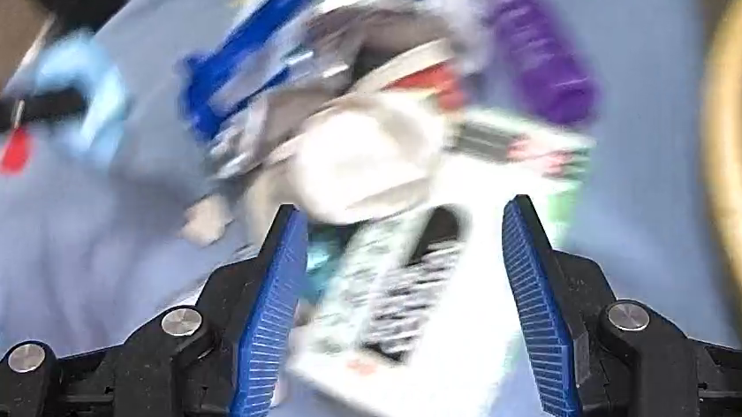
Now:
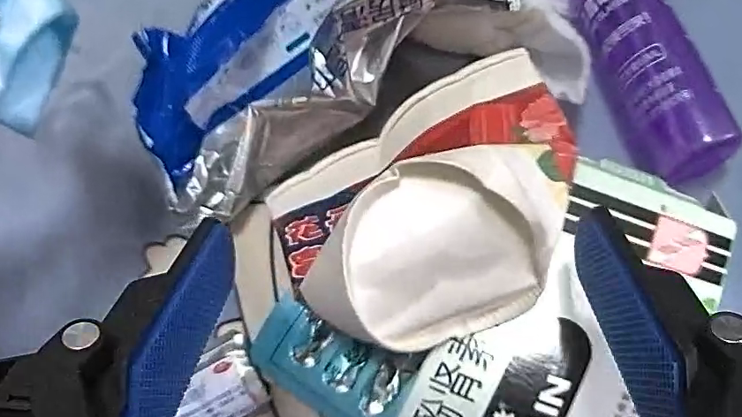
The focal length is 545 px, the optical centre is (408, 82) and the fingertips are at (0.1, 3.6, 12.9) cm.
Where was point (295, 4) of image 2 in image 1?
[288, 27]
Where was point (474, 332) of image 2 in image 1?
[386, 216]
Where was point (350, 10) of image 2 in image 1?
[318, 23]
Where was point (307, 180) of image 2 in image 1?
[295, 138]
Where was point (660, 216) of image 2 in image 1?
[532, 136]
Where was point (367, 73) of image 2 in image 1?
[335, 66]
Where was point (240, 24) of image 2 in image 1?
[250, 44]
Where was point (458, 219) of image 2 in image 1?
[368, 134]
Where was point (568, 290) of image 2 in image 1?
[454, 185]
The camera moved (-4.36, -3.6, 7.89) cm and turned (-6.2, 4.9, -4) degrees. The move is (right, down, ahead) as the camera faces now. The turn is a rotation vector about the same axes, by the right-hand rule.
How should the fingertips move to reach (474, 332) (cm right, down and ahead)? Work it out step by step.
Same point in image 1: (386, 216)
Lens distortion: too large to triangulate
Depth ≈ 12.7 cm
Right of the camera ≈ 1.7 cm
Down from the camera ≈ 6.3 cm
Offset = (right, down, depth) − fingertips = (1.7, 6.3, 12.7) − (0.1, 3.6, 12.9) = (1.6, 2.7, -0.2) cm
Would closing now pinch that exact spot? no
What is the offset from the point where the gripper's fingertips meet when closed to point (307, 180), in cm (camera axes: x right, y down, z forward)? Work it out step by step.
Same point in image 1: (295, 138)
Lens distortion: small
With the camera's turn undone = (295, 138) rotated by (6.2, -4.9, 4) degrees = (244, 70)
Disparity in y = 70 − 180 = -110 px
Pixels from centre = 70 − 82 = -12 px
Depth = (focal length × move down − pixels from centre × move ahead) ÷ disparity = (545 × (-3.6) − (-12) × 7.89) ÷ (-110) = (-1962 − (-94.68)) ÷ (-110) = -1867.32 ÷ (-110) = 17.0 cm
Right of the camera = (x − centre x) × depth ÷ focal length = (307 − 408) × 17.0 ÷ 545 = -3.2 cm
Down from the camera = (y − centre y) × depth ÷ focal length = (180 − 82) × 17.0 ÷ 545 = 3.1 cm
Offset = (right, down, depth) − fingertips = (-3.2, 3.1, 17.0) − (0.1, 3.6, 12.9) = (-3.3, -0.5, 4.1) cm
Would closing now pinch that exact spot? no
